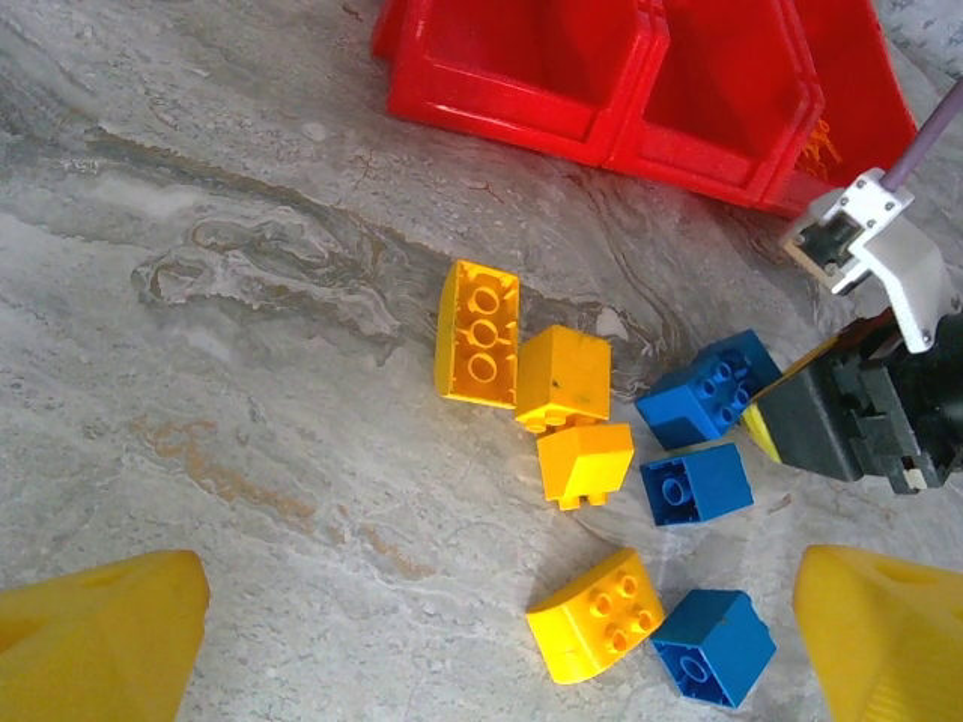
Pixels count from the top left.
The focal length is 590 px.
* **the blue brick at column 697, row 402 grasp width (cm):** 4
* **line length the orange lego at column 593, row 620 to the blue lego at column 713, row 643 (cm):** 6
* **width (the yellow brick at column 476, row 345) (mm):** 35
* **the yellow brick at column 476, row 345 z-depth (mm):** 256
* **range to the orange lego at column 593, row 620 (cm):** 24
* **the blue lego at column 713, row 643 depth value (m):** 0.25
